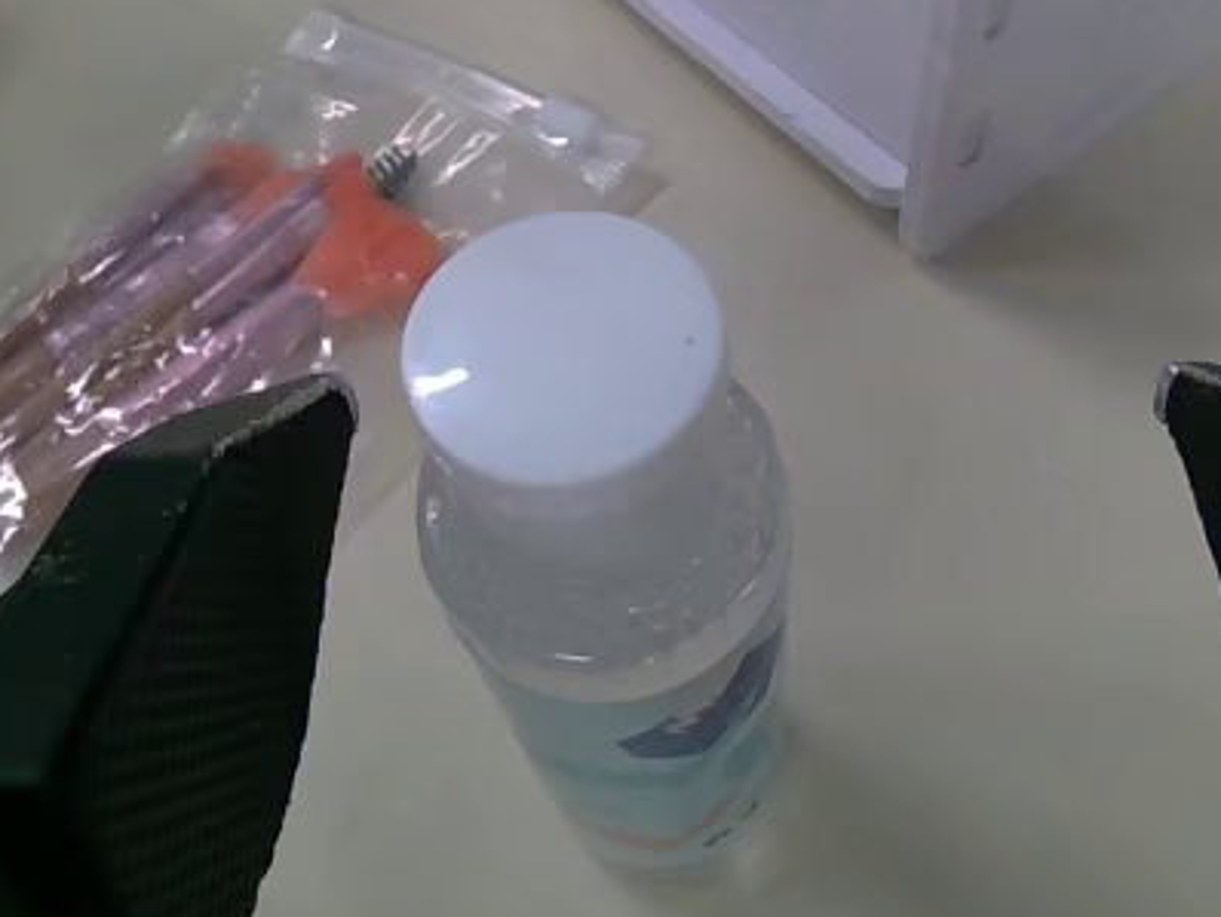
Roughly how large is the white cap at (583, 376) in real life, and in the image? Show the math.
Real size ≈ 2.0 cm
Opposite edges: (461, 254), (665, 458)
Apparent size = √((665 - 461)² + (458 - 254)²) = 288 px
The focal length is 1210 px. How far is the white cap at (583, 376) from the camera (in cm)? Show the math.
Depth = focal length · real size / apparent size = 1210 · 2.0 / 288 = 8.4 cm
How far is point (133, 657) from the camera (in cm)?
6.1
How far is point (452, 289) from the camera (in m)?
0.081
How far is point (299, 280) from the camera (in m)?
0.208
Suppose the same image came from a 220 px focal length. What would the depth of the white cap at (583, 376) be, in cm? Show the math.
Depth = focal length · real size / apparent size = 220 · 2.0 / 288 = 1.5 cm
